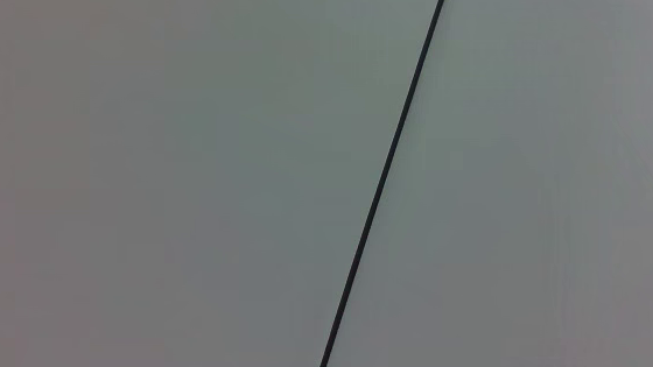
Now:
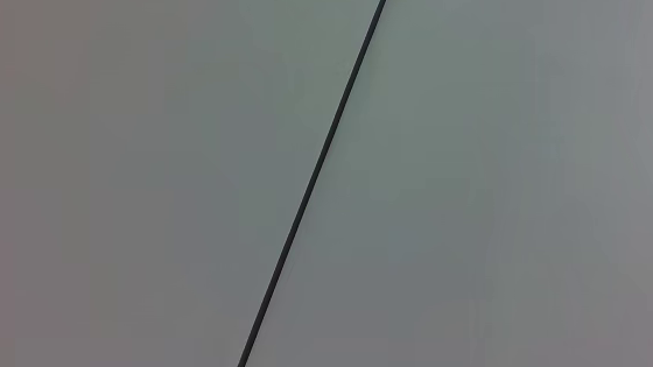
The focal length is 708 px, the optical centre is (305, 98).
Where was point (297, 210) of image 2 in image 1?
[381, 169]
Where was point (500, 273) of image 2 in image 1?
[582, 221]
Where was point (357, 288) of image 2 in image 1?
[443, 240]
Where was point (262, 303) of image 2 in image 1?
[354, 256]
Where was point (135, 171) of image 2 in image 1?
[229, 139]
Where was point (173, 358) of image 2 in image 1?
[276, 308]
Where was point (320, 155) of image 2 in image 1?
[399, 117]
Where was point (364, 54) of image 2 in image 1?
[436, 17]
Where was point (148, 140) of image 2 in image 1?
[238, 109]
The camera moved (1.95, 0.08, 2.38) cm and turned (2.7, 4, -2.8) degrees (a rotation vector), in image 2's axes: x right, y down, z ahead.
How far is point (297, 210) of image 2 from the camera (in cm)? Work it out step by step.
In image 1: (381, 169)
Lens distortion: small
With the camera's turn undone = (381, 169) rotated by (-2.7, -4, 2.8) degrees = (327, 205)
Parallax in x = 327 - 297 = 30 px
Pixels from centre = 327 - 305 = 22 px
Depth = (focal length * move right - pixels from centre * move ahead) / parallax = (708 * 1.95 - 22 * 2.38) / 30 = (1380.6 - 52.36) / 30 = 1328.24 / 30 = 44.3 cm
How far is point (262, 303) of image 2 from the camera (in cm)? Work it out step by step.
In image 1: (354, 256)
Lens distortion: small
With the camera's turn undone = (354, 256) rotated by (-2.7, -4, 2.8) degrees = (296, 292)
Parallax in x = 296 - 262 = 34 px
Pixels from centre = 296 - 305 = -9 px
Depth = (focal length * move right - pixels from centre * move ahead) / parallax = (708 * 1.95 - (-9) * 2.38) / 34 = (1380.6 - (-21.42)) / 34 = 1402.02 / 34 = 41.2 cm
